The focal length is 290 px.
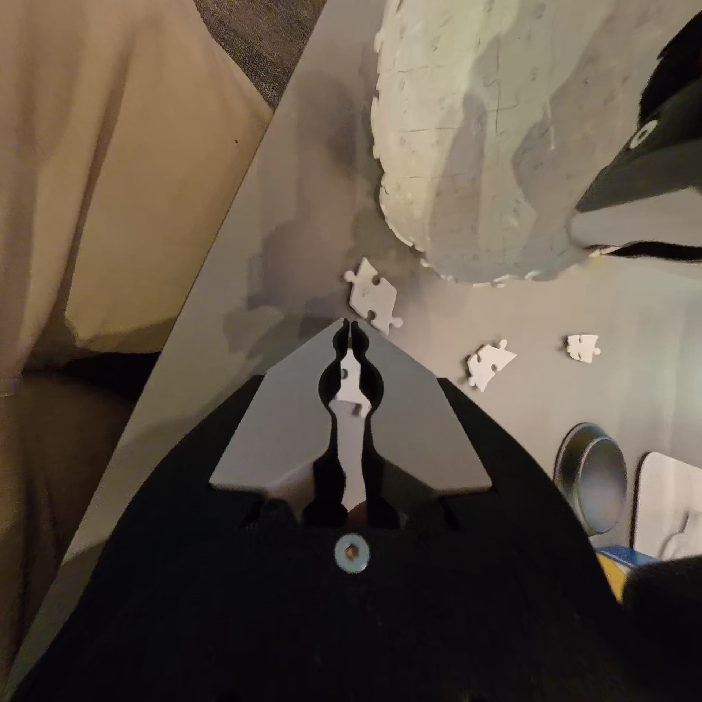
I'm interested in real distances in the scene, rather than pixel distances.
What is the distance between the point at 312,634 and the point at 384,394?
0.057m

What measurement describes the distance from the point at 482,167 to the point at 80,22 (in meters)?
0.187

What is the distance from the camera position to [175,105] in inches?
5.69

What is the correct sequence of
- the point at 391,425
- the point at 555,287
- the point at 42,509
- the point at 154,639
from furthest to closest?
the point at 555,287, the point at 42,509, the point at 391,425, the point at 154,639

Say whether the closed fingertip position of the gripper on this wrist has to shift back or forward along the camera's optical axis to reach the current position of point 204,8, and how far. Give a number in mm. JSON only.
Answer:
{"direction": "forward", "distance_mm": 634}

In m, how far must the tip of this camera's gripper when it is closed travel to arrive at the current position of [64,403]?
0.170

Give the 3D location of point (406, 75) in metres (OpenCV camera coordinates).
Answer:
(0.025, -0.122, 0.131)

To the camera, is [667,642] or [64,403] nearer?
[667,642]

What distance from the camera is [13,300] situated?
0.117 meters

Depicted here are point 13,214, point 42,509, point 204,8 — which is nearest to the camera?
point 13,214

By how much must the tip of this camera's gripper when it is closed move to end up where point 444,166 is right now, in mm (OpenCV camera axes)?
(51, -86, 9)

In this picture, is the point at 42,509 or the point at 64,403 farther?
the point at 64,403

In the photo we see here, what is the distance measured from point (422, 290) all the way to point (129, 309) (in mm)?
167

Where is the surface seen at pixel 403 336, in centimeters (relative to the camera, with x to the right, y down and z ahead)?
(3.1, -0.8, 17.2)

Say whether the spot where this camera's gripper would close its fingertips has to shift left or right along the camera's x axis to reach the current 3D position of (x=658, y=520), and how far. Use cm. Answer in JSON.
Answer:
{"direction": "right", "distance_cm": 29.7}

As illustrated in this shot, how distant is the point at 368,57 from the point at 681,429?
0.466 metres

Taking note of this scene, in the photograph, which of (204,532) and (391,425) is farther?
(391,425)

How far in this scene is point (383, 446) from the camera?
0.072 metres

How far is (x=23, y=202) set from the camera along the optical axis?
0.114m

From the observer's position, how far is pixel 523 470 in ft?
0.222

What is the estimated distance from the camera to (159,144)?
143 mm

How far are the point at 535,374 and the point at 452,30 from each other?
205 mm

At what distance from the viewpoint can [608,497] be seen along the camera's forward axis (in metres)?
0.233

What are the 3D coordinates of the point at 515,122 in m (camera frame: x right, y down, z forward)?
(0.081, -0.112, 0.145)

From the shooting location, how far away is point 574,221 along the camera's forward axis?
11.0 cm

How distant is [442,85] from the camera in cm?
13.9

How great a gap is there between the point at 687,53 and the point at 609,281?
26.5cm
